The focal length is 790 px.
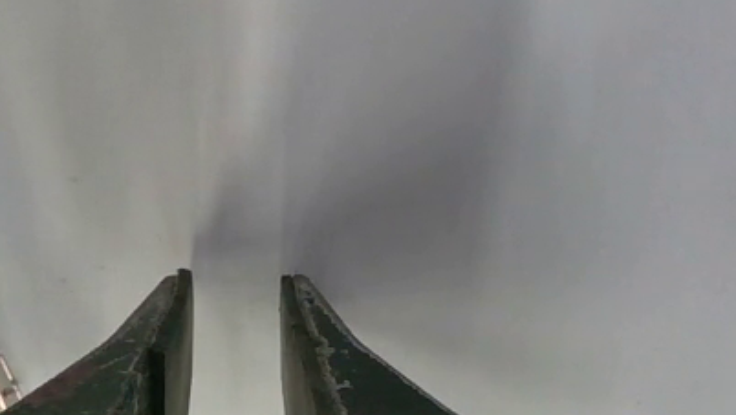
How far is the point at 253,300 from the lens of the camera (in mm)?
154

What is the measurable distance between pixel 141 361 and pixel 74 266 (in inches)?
2.92

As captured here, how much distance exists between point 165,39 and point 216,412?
0.268ft

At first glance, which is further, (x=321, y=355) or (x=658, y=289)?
(x=658, y=289)

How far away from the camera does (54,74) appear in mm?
142

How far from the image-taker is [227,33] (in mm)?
132

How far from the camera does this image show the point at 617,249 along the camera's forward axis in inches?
5.25

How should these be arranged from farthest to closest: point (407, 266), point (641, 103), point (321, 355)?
1. point (407, 266)
2. point (641, 103)
3. point (321, 355)

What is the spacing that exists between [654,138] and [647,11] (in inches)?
0.75

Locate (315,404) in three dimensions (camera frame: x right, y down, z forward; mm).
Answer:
(-7, 24, 96)

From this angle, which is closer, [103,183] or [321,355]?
[321,355]

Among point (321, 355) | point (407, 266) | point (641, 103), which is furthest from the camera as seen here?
point (407, 266)

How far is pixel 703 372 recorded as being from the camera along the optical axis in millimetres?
139

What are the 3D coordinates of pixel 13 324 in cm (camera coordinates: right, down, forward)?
(-8.1, 2.7, 17.4)

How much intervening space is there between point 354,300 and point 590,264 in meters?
0.042

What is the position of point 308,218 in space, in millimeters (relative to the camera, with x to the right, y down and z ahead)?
(-11, 2, 144)

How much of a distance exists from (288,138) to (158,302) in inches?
1.43

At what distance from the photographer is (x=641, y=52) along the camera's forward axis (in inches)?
4.70

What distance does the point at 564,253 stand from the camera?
0.136 m

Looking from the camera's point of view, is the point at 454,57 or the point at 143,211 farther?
the point at 143,211

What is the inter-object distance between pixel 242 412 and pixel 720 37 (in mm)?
113

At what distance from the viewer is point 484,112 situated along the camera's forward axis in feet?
0.421

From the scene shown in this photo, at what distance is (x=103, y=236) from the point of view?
0.512 feet
